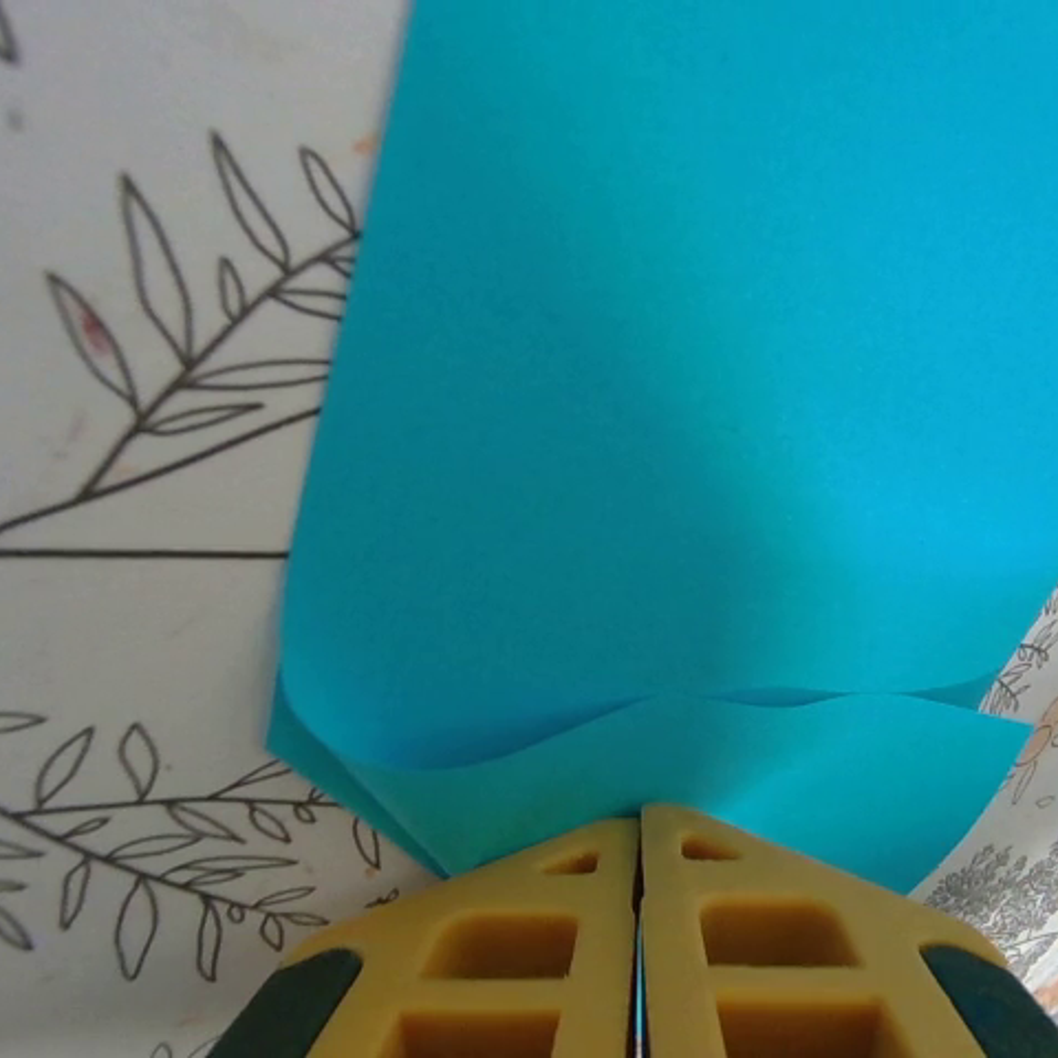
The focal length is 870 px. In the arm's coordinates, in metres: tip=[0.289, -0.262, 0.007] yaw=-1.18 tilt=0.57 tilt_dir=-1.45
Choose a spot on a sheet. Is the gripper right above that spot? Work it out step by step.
Sheet: at (805, 333)
Spot straight below the gripper: (630, 844)
Gap right in the image ~ 0.017 m
Gap up in the image ~ 0.055 m
Image right, in the arm's axes = (cos(yaw), sin(yaw)) = (cos(-1.18), sin(-1.18)) = (0.381, -0.925)
Image up, in the arm's axes = (-sin(yaw), cos(yaw)) = (0.925, 0.381)
Move = gap right * image right + gap up * image up = 0.017 * (0.381, -0.925) + 0.055 * (0.925, 0.381) = (0.057, 0.005) m
New position = tip + move = (0.289, -0.262) + (0.057, 0.005) = (0.346, -0.257) m
Distance to move = sqrt(0.057**2 + 0.005**2) = 0.057 m
Lined up (within 0.02 m)? 0.057 >= 0.02, so no
